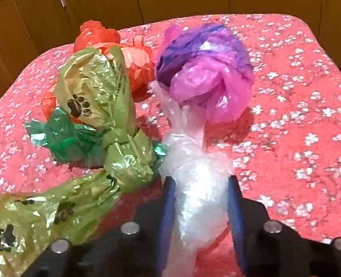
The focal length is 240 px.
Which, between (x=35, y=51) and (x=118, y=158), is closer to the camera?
(x=118, y=158)

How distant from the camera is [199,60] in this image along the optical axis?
135 mm

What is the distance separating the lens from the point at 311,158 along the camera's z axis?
0.15 meters

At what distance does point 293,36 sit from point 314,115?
15.5 centimetres

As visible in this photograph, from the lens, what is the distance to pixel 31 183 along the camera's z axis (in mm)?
199

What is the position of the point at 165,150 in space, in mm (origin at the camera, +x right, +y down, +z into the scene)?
(-3, 7, 139)

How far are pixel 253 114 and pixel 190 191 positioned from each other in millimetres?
113

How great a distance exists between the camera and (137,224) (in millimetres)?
82

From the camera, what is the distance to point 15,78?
110.2 centimetres

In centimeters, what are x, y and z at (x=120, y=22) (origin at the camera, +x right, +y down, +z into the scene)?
(-24.6, -52.6, 96.7)

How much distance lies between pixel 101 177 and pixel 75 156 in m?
0.06

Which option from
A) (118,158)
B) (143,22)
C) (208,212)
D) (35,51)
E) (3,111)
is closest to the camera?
(208,212)

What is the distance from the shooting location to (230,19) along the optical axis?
330 mm

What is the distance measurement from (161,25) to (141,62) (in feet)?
0.63

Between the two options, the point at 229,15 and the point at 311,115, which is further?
the point at 229,15

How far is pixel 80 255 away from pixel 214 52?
0.13m

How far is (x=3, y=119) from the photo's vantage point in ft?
1.00

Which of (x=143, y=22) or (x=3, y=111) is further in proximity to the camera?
(x=143, y=22)

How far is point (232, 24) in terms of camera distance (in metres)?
0.32

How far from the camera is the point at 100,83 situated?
141 mm

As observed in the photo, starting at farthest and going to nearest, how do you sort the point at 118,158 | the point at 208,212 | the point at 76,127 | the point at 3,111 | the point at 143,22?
the point at 143,22, the point at 3,111, the point at 76,127, the point at 118,158, the point at 208,212

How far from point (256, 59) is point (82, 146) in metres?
0.20

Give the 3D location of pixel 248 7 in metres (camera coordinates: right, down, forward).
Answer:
(0.291, -0.511, 0.771)
